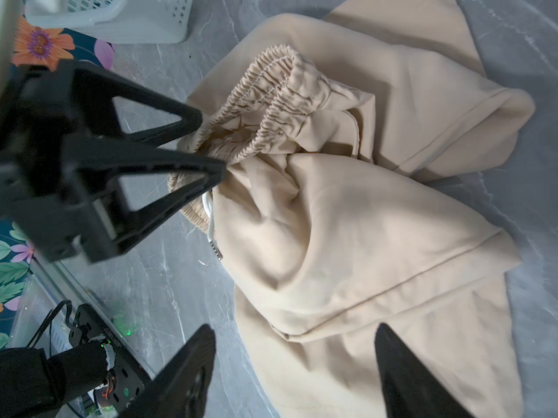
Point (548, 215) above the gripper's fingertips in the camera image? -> yes
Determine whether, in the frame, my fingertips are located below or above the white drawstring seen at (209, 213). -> below
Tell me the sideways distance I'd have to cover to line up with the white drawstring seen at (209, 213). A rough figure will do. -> 0.07 metres left
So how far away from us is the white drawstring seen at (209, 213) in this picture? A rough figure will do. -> ~0.21 metres
